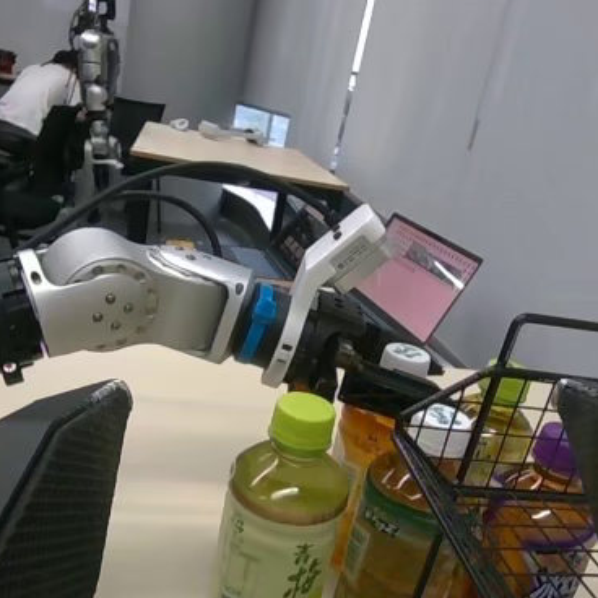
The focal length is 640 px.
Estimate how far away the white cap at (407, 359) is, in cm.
38.7
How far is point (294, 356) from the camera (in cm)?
35.8
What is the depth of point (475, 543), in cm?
19.7
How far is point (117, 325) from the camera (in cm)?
33.4
